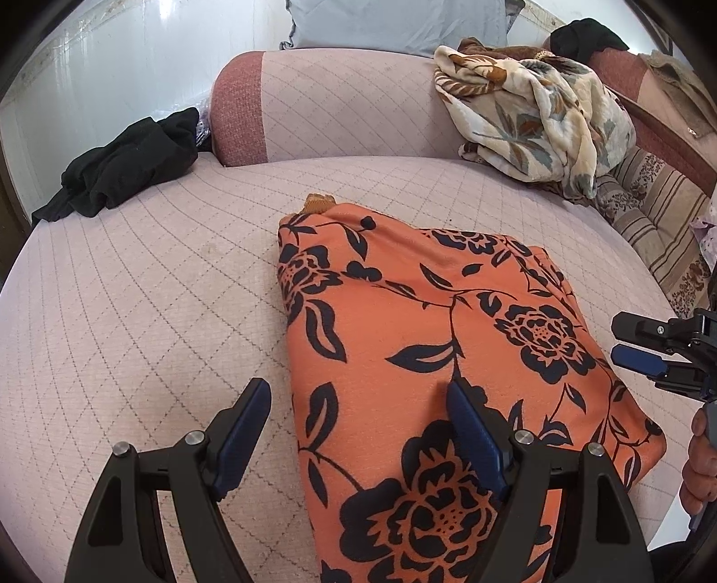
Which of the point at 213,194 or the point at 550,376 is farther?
the point at 213,194

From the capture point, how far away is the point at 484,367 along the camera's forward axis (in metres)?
0.118

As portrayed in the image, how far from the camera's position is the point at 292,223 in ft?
0.597

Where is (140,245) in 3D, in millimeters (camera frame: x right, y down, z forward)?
(-255, -59, 250)

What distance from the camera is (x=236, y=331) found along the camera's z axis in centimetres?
19.3

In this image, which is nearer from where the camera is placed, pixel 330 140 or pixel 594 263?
pixel 594 263

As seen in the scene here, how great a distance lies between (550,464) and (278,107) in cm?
52.0

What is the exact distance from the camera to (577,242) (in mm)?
329

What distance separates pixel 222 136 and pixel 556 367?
1.783ft

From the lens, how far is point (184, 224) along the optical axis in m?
0.277

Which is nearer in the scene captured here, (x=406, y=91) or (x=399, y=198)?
(x=399, y=198)

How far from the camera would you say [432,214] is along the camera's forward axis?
314 millimetres

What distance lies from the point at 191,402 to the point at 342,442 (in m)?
0.123

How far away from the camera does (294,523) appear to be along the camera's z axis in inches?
4.39

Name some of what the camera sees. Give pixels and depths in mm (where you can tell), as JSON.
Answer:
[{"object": "cream leaf-print blanket", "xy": [538, 119], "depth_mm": 348}, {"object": "black garment", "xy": [123, 169]}, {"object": "orange cloth", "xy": [426, 323], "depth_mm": 130}, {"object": "blue pillow", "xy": [394, 20]}]

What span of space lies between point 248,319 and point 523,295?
204mm

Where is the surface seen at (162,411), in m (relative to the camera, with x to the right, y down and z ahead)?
(-0.135, 0.080, 0.143)

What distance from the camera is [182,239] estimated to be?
25.9cm
